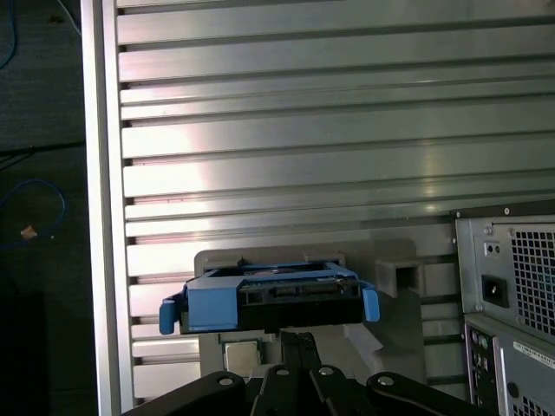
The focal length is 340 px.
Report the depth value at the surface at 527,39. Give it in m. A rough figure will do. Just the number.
0.35
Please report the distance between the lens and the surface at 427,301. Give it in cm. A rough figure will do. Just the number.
34
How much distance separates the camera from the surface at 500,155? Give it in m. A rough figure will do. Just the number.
0.35
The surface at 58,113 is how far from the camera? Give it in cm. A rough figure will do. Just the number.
120
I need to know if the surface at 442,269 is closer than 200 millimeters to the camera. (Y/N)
N
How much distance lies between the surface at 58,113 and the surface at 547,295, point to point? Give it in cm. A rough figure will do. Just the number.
142
